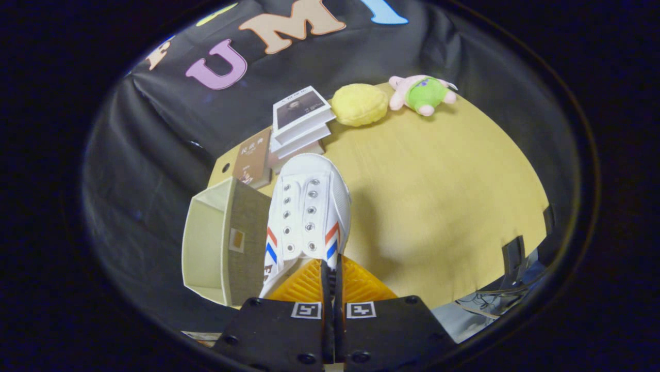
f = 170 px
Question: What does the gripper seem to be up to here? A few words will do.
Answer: Handling a white shoe

Question: What's the distance from my viewpoint to the yellow round plush cushion at (x=359, y=105)? [cm] Digits only.
Answer: 38.3

Question: Can you see whether the spot at (x=252, y=157) or the white canvas low-top shoe at (x=312, y=206) is farther from the camera?
Answer: spot at (x=252, y=157)

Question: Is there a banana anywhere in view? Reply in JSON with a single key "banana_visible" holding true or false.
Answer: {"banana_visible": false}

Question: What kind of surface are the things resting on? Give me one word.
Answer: Table

Question: How far is the spot at (x=340, y=142) from where the picture was taken? [cm] Digits only.
Answer: 45.8

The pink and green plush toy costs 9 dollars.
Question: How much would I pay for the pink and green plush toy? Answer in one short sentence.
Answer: The plush toy costs 9 dollars.

Question: Give the depth of the beige fabric storage box at (x=221, y=243) relative to the camera. [cm] Digits only.
Answer: 21.2

